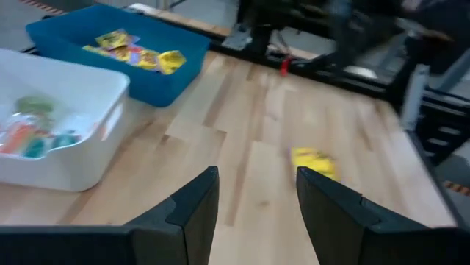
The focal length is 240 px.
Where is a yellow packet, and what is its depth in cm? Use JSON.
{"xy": [307, 157], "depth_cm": 38.4}
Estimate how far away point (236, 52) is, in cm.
59.3
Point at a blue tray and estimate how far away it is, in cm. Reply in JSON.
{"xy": [62, 33], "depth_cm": 43.4}
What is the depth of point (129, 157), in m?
0.31
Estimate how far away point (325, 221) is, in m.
0.08
